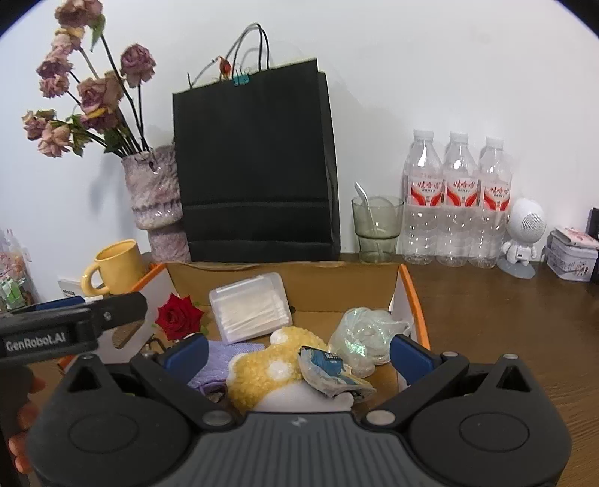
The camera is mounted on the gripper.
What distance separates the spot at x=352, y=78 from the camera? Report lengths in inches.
about 14.9 in
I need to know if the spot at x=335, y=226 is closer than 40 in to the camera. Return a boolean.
true
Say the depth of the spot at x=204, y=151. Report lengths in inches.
about 15.4 in
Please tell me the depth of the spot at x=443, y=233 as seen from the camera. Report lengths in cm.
about 42.2 cm
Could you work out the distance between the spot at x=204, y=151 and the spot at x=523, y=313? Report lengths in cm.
about 53.9 cm
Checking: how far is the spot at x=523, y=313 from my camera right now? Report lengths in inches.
about 11.8 in
